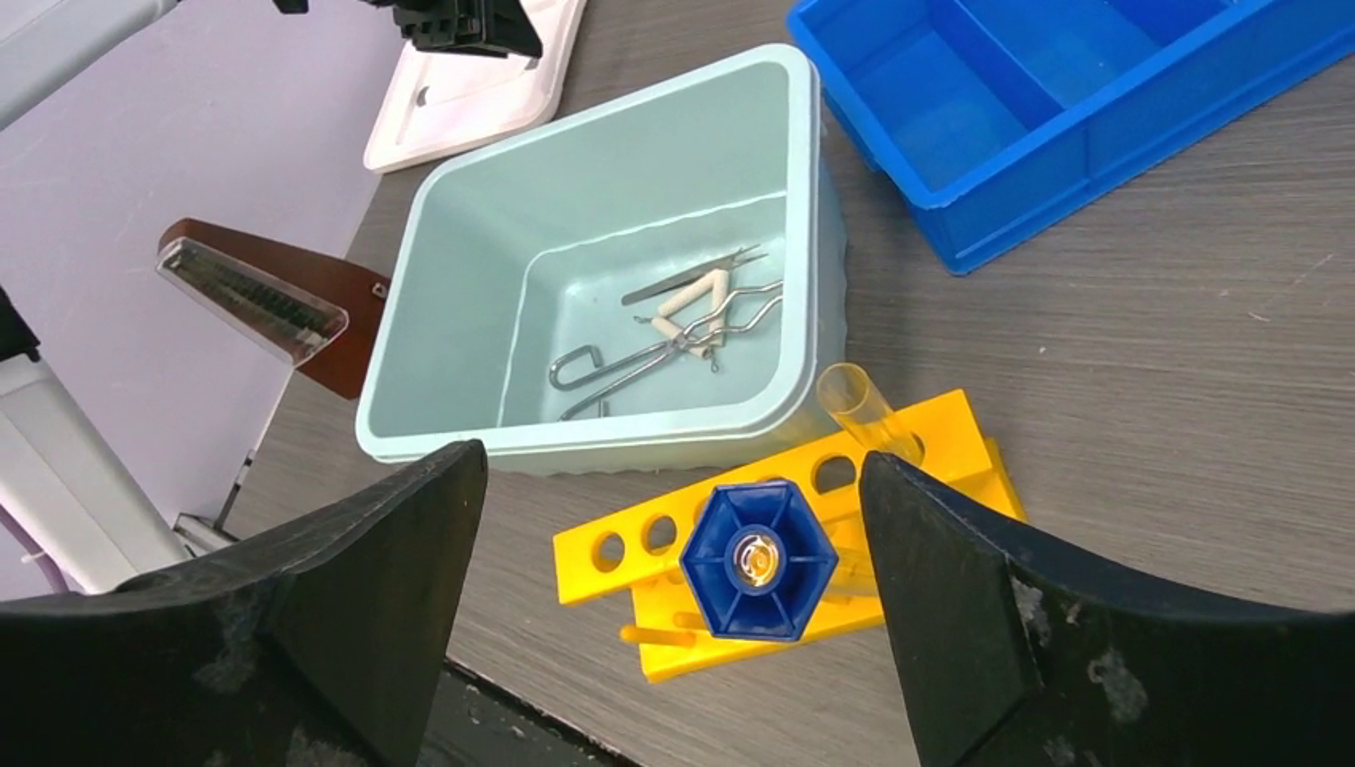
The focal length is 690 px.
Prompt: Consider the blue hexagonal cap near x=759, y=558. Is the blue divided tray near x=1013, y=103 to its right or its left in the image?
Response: Right.

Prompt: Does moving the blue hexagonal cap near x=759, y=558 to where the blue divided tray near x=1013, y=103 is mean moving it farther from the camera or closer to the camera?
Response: Farther.

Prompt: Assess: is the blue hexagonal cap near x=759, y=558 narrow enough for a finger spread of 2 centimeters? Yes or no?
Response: No.

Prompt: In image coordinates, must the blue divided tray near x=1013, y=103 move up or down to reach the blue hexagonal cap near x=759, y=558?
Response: Down.

